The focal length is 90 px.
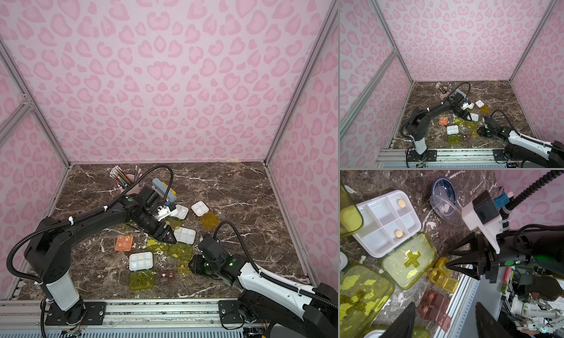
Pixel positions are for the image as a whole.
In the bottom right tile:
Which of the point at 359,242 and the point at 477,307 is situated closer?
the point at 477,307

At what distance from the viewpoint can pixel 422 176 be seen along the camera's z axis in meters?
0.181

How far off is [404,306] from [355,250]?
127 millimetres

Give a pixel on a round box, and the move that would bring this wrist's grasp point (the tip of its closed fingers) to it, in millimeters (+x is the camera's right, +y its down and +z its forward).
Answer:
(443, 191), offset (-14, -187, 124)

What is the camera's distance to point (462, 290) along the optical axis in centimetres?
32.8

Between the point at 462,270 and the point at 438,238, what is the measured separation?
0.090 metres

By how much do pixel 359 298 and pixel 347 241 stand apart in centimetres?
7.8

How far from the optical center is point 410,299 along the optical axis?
18.9 cm

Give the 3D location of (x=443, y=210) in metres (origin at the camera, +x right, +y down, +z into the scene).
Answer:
(-0.021, -0.093, 0.212)

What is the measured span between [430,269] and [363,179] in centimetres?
17.8

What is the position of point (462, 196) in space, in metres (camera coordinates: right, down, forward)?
(0.029, -0.159, 0.279)

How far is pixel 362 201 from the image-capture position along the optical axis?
4.80 inches

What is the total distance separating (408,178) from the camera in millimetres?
163

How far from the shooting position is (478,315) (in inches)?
3.67

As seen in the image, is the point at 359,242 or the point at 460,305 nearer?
the point at 359,242

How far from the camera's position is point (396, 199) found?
0.141 meters

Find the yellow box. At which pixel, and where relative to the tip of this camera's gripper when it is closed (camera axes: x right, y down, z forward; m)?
(439, 272), offset (-0.023, -0.010, 0.123)

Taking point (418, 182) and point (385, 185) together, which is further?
point (418, 182)

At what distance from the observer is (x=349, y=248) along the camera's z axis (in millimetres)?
116
